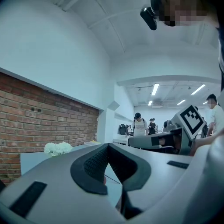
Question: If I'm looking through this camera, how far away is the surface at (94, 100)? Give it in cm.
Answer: 109.9 centimetres

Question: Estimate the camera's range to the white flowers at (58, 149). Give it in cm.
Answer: 21.7 centimetres

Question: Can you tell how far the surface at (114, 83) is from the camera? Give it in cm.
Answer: 143.0 centimetres

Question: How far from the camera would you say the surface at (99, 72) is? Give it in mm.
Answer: 1237 millimetres

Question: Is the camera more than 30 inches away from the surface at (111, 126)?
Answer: yes

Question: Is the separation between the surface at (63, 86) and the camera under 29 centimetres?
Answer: no

